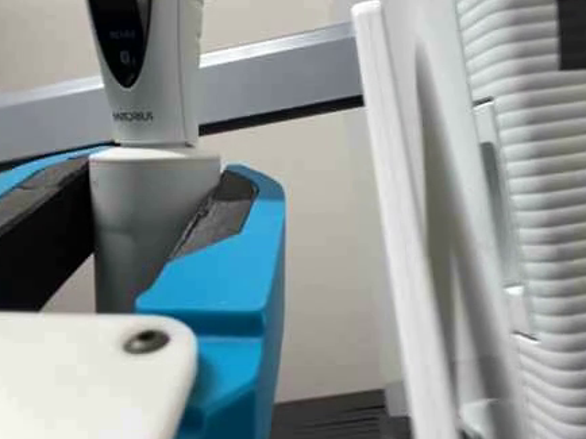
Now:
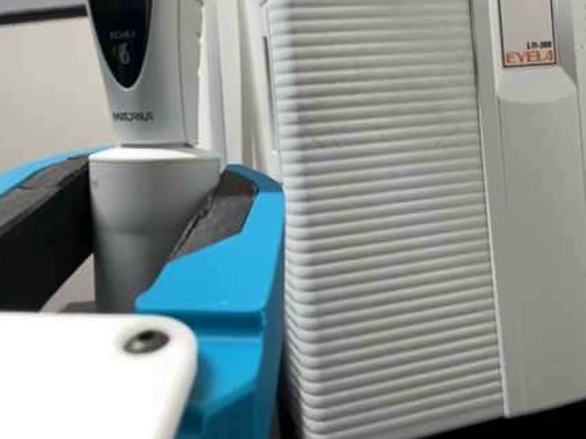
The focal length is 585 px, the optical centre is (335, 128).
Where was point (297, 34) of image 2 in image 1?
[542, 141]
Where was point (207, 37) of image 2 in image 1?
[401, 142]
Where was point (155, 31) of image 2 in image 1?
moved
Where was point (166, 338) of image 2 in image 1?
on the gripper
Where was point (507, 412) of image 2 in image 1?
out of view
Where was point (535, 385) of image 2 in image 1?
out of view
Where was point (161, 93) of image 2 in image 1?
moved
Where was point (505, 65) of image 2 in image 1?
out of view
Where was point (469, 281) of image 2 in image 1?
out of view
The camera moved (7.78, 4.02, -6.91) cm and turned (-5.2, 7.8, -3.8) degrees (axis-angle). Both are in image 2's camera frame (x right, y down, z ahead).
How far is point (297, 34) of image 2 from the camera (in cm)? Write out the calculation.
In image 1: (542, 141)
Lens distortion: small
With the camera's turn undone = (542, 141) rotated by (5.2, -7.8, 3.8) degrees = (457, 99)
Disparity in x = 457 - 297 = 160 px
Pixels from centre = 457 - 335 = 122 px
Depth = (focal length * move right - pixels from centre * move ahead) / disparity = (585 * 7.78 - 122 * (-6.91)) / 160 = (4551.3 - (-843.02)) / 160 = 5394.32 / 160 = 33.7 cm
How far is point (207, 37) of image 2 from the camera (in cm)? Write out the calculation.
In image 1: (401, 142)
Lens distortion: small
With the camera's turn undone = (401, 142) rotated by (5.2, -7.8, 3.8) degrees = (322, 91)
Disparity in x = 322 - 207 = 115 px
Pixels from centre = 322 - 335 = -13 px
Depth = (focal length * move right - pixels from centre * move ahead) / disparity = (585 * 7.78 - (-13) * (-6.91)) / 115 = (4551.3 - 89.83) / 115 = 4461.47 / 115 = 38.8 cm
